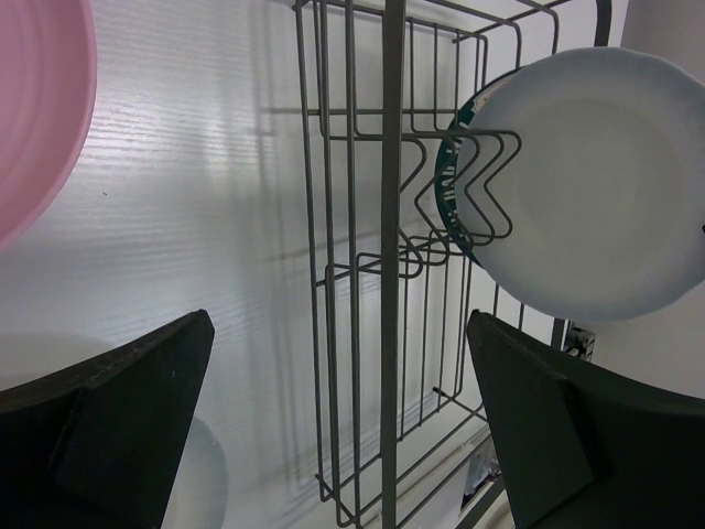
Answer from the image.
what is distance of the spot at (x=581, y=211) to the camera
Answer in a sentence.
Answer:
In camera coordinates, the spot at (x=581, y=211) has a depth of 31.6cm.
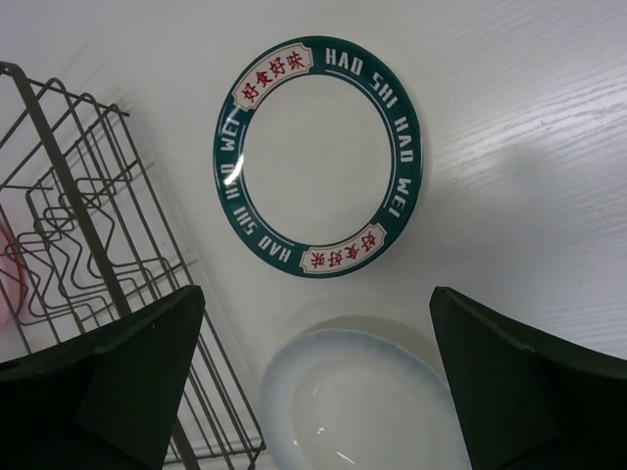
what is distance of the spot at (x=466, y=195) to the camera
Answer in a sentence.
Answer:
In camera coordinates, the spot at (x=466, y=195) has a depth of 25.9cm.
